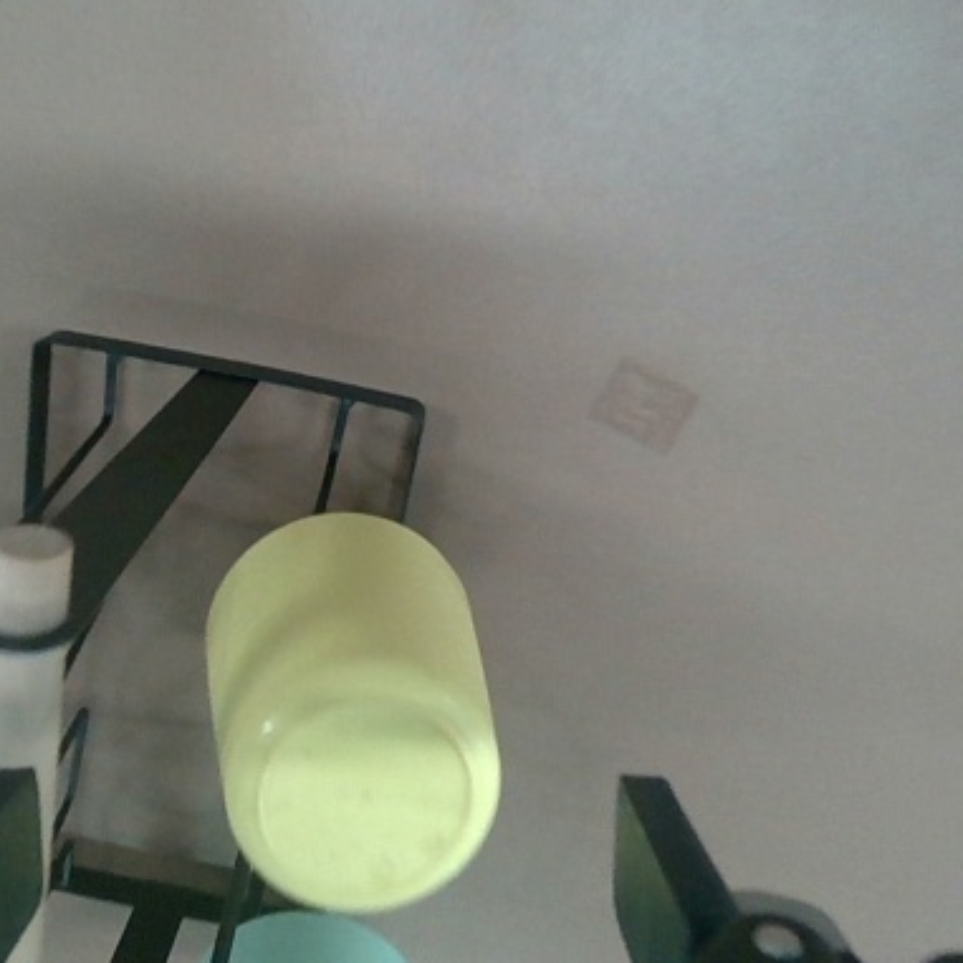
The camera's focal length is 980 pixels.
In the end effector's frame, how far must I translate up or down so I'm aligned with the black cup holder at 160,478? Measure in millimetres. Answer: Move 42mm up.
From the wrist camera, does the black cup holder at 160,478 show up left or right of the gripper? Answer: Left for the black cup holder at 160,478.
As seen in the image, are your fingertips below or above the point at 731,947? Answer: The fingertips appear above the point at 731,947 in the image.
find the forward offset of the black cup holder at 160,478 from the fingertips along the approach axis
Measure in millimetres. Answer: 79mm or so.
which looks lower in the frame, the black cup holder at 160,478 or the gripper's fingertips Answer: The gripper's fingertips are lower in the frame.
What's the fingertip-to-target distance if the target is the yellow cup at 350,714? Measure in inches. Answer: The yellow cup at 350,714 is 1.6in away.
